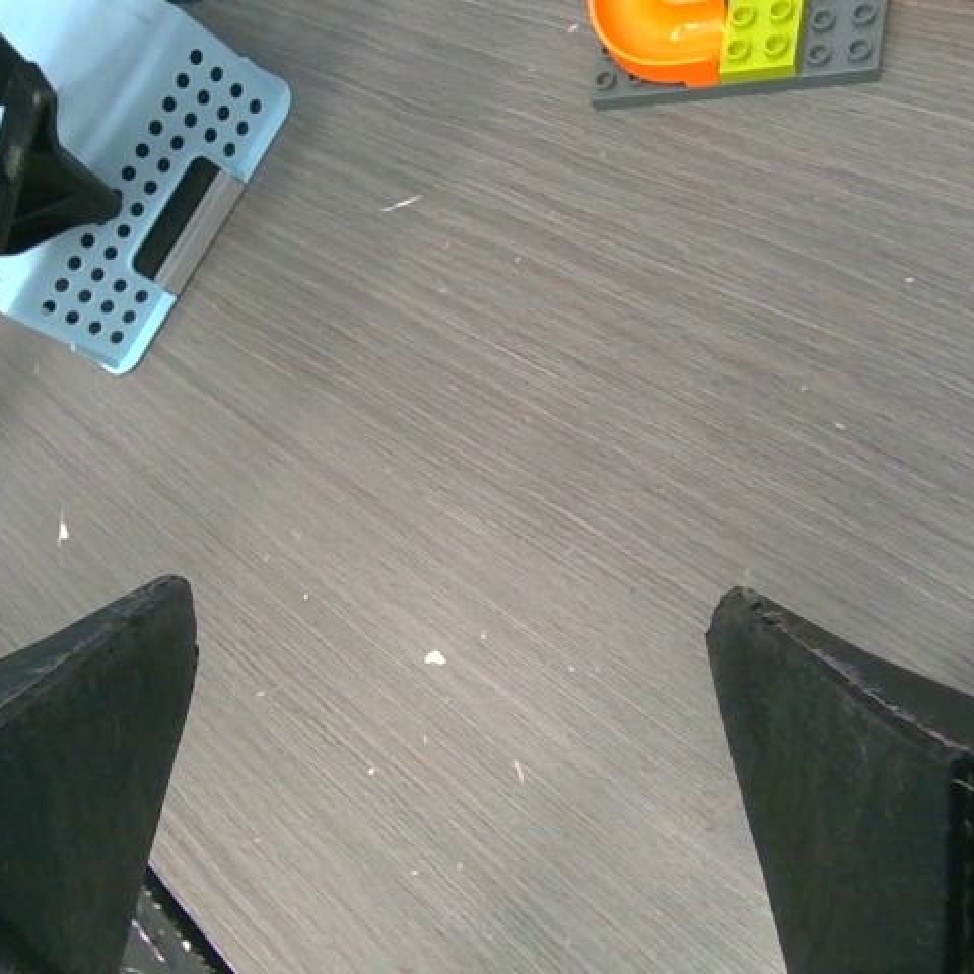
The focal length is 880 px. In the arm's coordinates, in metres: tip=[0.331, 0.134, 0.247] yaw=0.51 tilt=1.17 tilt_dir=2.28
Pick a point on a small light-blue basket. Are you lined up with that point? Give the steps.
Small light-blue basket: at (171, 100)
Going straight down, the gripper lands at: (711, 673)
Gap right in the image ≈ -0.258 m
Gap up in the image ≈ 0.316 m
Image right, in the arm's axes = (cos(yaw), sin(yaw)) = (cos(0.51), sin(0.51)) = (0.873, 0.488)
Image up, in the arm's axes = (-sin(yaw), cos(yaw)) = (-0.488, 0.873)
Move = gap right × image right + gap up × image up = -0.258 × (0.873, 0.488) + 0.316 × (-0.488, 0.873) = (-0.379, 0.150) m
New position = tip + move = (0.331, 0.134) + (-0.379, 0.150) = (-0.048, 0.284) m
Distance to move = √((-0.379)² + 0.150²) = 0.408 m
Lined up (within 0.02 m)? 0.408 ≥ 0.02, so no
